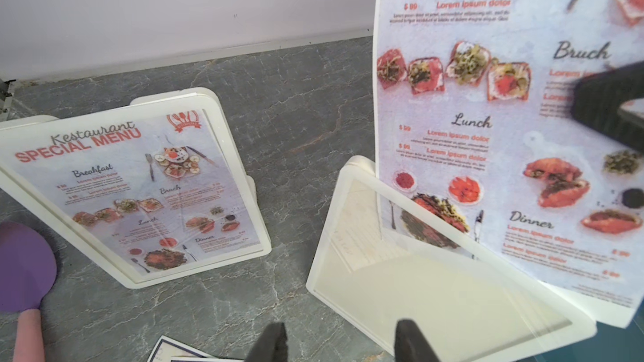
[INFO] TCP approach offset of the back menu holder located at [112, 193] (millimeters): 153
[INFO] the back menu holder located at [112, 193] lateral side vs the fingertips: left
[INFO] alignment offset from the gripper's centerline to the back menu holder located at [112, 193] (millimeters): 186 left, then 41 down
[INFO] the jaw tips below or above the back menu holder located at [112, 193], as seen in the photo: below
